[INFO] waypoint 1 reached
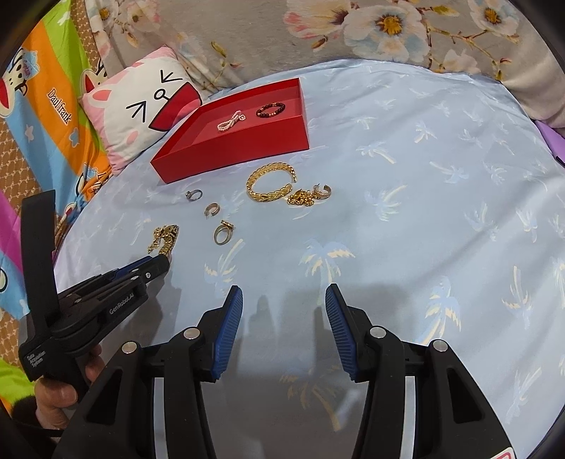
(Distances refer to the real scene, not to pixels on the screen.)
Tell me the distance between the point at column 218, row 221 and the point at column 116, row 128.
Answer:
Measured in 3D, the distance from the point at column 218, row 221 to the point at column 116, row 128 is 53.0 cm.
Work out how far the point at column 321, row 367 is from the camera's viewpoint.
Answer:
The point at column 321, row 367 appears at a camera distance of 12.1 cm.
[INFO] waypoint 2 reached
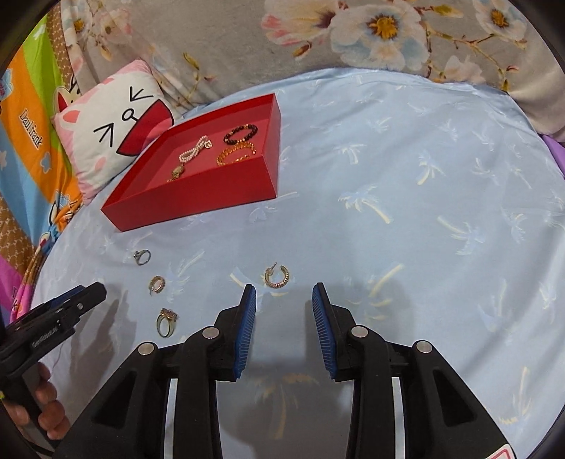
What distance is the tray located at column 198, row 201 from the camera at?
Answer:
The z-distance from the camera to the tray located at column 198, row 201 is 21.7 cm.
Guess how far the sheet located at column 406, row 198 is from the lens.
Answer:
The depth of the sheet located at column 406, row 198 is 17.7 cm.
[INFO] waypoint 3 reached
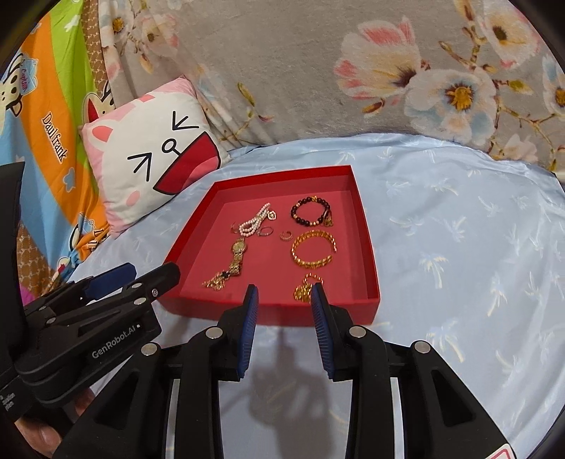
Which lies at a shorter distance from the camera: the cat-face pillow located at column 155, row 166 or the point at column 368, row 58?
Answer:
Depth-wise, of the cat-face pillow located at column 155, row 166 and the point at column 368, row 58, the nearer is the point at column 368, row 58.
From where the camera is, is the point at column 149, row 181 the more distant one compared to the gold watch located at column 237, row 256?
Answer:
yes
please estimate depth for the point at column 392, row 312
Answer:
From the viewpoint of this photo, the point at column 392, row 312 is 19.5 cm away.
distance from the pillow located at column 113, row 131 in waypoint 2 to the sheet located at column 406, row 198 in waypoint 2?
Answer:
The Euclidean distance from the pillow located at column 113, row 131 in waypoint 2 to the sheet located at column 406, row 198 in waypoint 2 measures 63.0 cm.
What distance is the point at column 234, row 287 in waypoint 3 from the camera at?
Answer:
From the lens, the point at column 234, row 287 in waypoint 3 is about 25.9 cm away.
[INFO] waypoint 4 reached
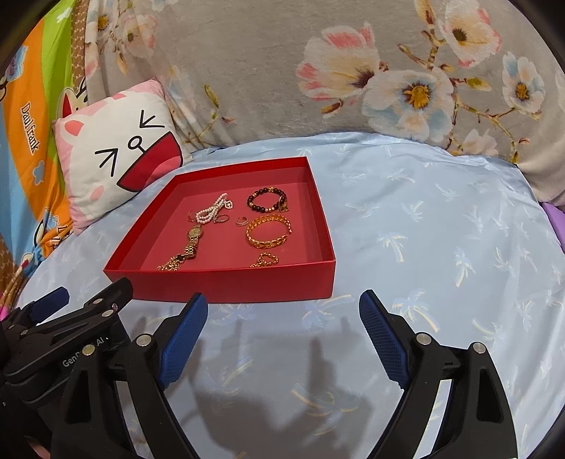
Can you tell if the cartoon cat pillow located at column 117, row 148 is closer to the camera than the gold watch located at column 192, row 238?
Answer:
no
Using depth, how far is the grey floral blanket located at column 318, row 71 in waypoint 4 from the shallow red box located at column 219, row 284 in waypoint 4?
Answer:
Going straight from the grey floral blanket located at column 318, row 71 in waypoint 4 to the shallow red box located at column 219, row 284 in waypoint 4 covers 44.2 cm.
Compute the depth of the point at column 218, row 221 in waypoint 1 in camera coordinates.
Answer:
The camera depth at the point at column 218, row 221 in waypoint 1 is 22.9 cm.
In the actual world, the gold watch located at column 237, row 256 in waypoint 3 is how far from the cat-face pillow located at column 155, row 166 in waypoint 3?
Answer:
The 3D distance between the gold watch located at column 237, row 256 in waypoint 3 and the cat-face pillow located at column 155, row 166 in waypoint 3 comes to 32.1 cm.
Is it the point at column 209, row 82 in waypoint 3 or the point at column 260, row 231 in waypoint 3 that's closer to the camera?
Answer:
Comparing how far the point at column 209, row 82 in waypoint 3 and the point at column 260, row 231 in waypoint 3 are from the camera, the nearer is the point at column 260, row 231 in waypoint 3.
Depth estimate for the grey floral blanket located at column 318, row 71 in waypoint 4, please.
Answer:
The picture puts the grey floral blanket located at column 318, row 71 in waypoint 4 at a depth of 35.4 cm.
